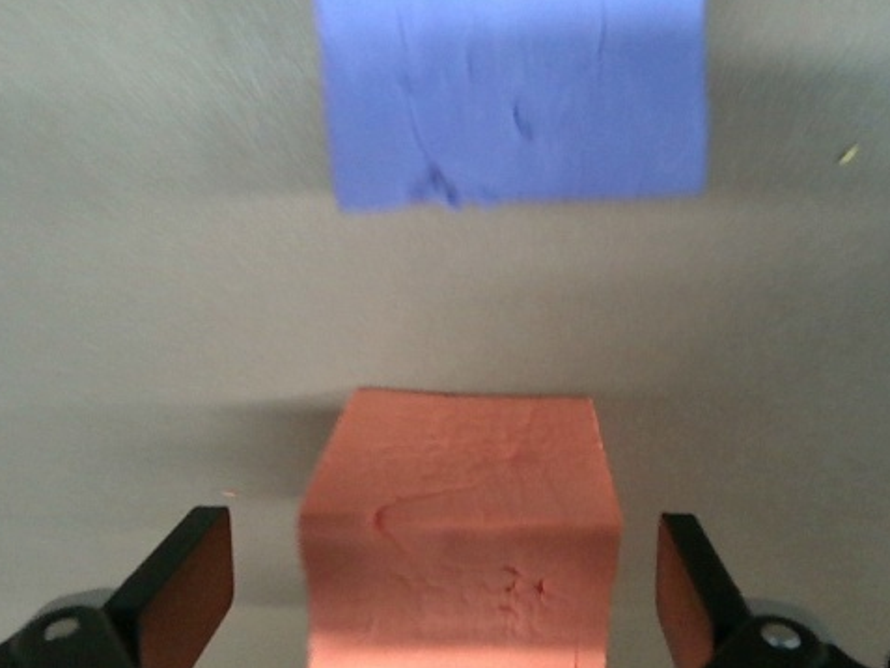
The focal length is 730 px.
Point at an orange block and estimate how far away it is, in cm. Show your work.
Location: (461, 523)
Edges: (303, 555), (616, 555)
Span in the image = 616 - 303 = 313 px
Actual span ≈ 6.0 cm
Distance = focal length * actual span / span in the image = 730 * 6.0 / 313 = 14.0 cm
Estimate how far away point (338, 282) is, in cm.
18.2
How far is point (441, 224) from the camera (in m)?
0.178
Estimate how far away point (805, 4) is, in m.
0.165
